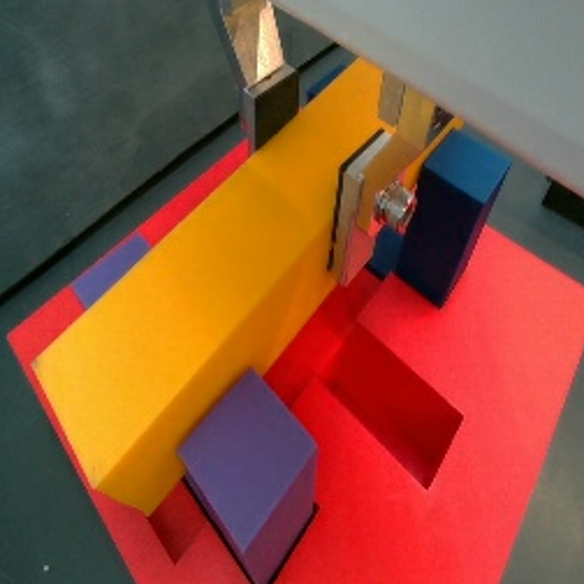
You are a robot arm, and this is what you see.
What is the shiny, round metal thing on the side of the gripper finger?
A metal screw or bolt head
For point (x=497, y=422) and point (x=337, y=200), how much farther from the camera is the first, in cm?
4.9 cm
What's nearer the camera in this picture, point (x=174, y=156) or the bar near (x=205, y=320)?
the bar near (x=205, y=320)
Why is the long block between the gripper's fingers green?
It isn't green; it's yellow-orange.
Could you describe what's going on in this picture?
A robotic gripper is holding a long block above a board with recesses cut into it. Several other colored blocks sit in or on the board, and the surface around it is dark gray.
